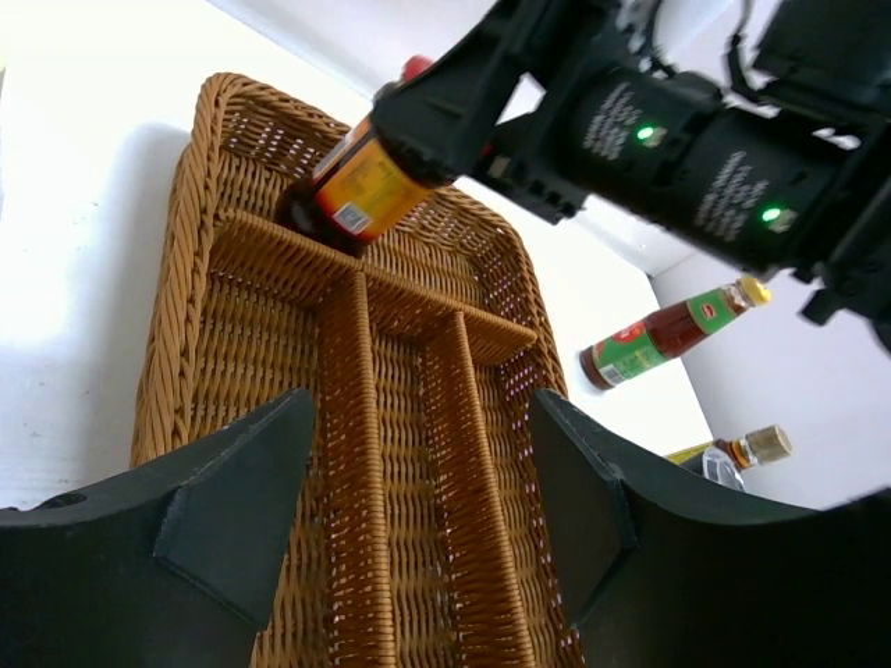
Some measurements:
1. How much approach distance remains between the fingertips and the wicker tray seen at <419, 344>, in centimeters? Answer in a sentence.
For the fingertips to be even with the wicker tray seen at <419, 344>, the arm must advance 17.5 centimeters.
